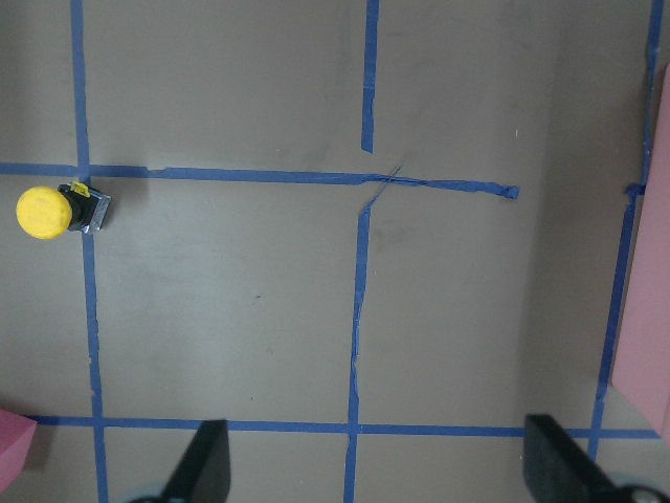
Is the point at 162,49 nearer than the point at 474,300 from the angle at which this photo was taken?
Yes

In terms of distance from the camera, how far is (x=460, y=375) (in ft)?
1.516

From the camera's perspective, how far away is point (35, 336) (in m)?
0.450

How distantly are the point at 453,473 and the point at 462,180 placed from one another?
0.941ft

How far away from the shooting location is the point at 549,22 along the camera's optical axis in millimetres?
403

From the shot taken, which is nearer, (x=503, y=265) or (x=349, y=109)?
(x=349, y=109)

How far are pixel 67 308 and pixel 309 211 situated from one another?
24.0 cm

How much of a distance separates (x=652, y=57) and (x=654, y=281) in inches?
7.48

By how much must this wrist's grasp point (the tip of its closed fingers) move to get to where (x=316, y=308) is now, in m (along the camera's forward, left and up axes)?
(0.287, 0.030, 0.007)

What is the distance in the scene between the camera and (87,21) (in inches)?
15.69

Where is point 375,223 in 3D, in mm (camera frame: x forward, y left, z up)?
(434, -35, 26)

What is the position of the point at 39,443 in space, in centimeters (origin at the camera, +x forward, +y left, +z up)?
(47.0, 28.9, -18.5)

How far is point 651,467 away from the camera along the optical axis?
48.4 centimetres

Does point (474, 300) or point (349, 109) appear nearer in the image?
point (349, 109)

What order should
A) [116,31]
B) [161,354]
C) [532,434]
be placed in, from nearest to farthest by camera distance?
[532,434]
[116,31]
[161,354]

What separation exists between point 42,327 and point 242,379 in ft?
0.625

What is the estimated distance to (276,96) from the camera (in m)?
0.412

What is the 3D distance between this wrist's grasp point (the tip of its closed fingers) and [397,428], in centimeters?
33.4

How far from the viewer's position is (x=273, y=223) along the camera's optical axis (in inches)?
17.02

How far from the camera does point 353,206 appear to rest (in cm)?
43.0

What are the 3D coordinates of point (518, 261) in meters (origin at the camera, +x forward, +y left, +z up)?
(0.442, -0.166, -0.007)

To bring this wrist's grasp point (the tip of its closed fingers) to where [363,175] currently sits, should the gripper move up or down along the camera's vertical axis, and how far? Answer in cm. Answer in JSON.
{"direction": "up", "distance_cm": 12.6}

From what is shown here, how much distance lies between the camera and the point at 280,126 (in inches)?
16.39

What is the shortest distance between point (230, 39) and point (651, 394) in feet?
1.491

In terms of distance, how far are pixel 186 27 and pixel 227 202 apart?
147 millimetres

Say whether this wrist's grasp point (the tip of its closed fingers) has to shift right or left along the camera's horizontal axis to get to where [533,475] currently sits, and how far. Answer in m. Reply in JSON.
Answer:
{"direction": "right", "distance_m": 0.044}

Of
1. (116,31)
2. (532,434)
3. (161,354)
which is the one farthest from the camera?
(161,354)
